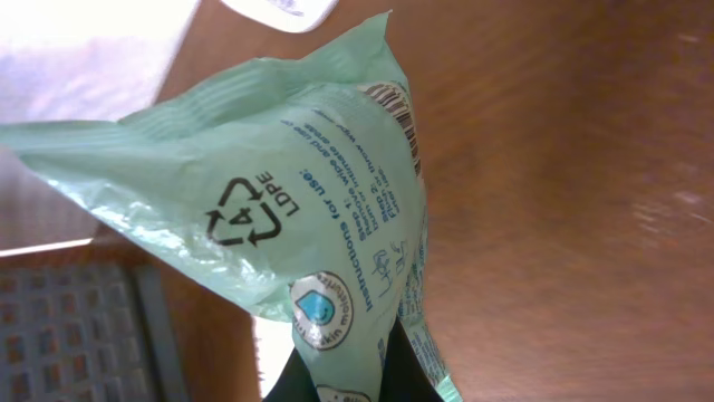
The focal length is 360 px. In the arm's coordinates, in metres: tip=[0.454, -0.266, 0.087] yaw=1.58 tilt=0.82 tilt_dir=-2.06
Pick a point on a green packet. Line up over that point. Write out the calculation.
Green packet: pixel (253, 178)
Spot straight below the gripper: (491, 266)
Gap right in the picture ≈ 0.004 m
Gap up in the picture ≈ 0.040 m
Picture right, in the arm's axes = (cos(yaw), sin(yaw)) = (cos(1.58), sin(1.58)) = (-0.009, 1.000)
Picture up, in the arm's axes = (-sin(yaw), cos(yaw)) = (-1.000, -0.009)
Move = gap right × picture right + gap up × picture up = 0.004 × (-0.009, 1.000) + 0.040 × (-1.000, -0.009) = (-0.040, 0.004) m
New position = tip + move = (0.454, -0.266) + (-0.040, 0.004) = (0.414, -0.262) m
Length of the move = √((-0.040)² + 0.004²) = 0.040 m
Lined up to begin with (within 0.02 m)? 0.040 ≥ 0.02, so no
